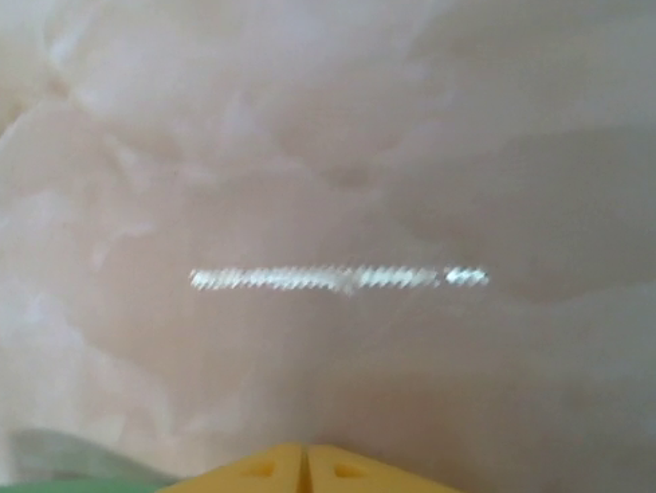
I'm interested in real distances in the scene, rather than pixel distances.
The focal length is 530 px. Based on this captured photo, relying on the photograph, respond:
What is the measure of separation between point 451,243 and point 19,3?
99 millimetres

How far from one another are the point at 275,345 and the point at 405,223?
0.031m

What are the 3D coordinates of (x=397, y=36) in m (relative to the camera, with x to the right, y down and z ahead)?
(0.010, -0.031, 0.080)

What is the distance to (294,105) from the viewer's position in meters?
0.086

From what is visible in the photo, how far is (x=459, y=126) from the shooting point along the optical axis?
0.077 meters

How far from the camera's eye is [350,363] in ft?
0.282

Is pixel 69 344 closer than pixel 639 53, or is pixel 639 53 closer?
pixel 639 53

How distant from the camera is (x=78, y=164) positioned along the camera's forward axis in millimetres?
104

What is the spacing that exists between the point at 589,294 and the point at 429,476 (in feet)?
0.121

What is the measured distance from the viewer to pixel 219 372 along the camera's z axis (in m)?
0.096

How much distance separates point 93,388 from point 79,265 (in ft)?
0.086

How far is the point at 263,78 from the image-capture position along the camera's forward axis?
0.088 m

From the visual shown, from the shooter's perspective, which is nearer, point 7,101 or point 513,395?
point 513,395

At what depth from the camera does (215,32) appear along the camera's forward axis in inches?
3.56

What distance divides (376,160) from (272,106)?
20mm

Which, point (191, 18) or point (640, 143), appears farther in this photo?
point (191, 18)

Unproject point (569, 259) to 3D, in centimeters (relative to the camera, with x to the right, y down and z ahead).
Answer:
(3.3, 0.2, 7.3)

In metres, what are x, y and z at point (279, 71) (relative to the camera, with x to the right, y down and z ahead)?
(-0.008, -0.028, 0.087)

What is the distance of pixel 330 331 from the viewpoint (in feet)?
0.285

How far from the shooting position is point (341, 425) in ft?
0.287

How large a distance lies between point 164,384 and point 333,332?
0.038 m
